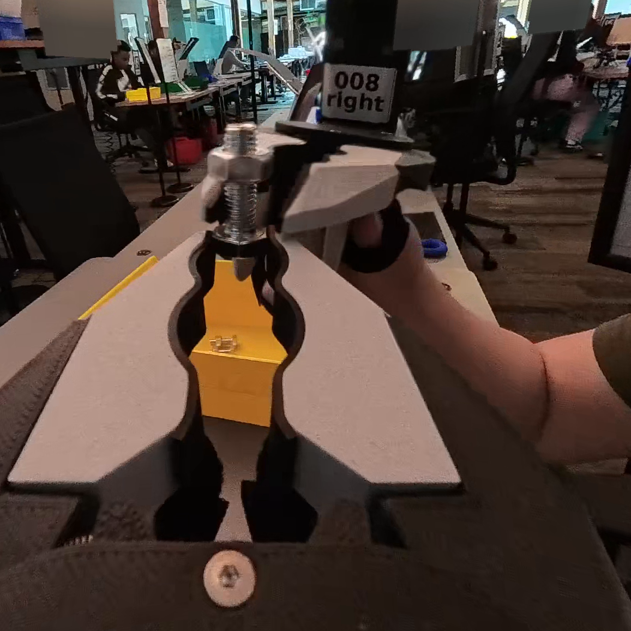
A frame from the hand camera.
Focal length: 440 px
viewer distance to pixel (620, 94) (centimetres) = 448.5
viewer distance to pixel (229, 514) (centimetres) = 40.4
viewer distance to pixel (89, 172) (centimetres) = 112.3
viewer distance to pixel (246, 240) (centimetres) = 12.6
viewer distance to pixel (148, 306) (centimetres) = 9.4
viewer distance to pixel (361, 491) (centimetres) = 6.8
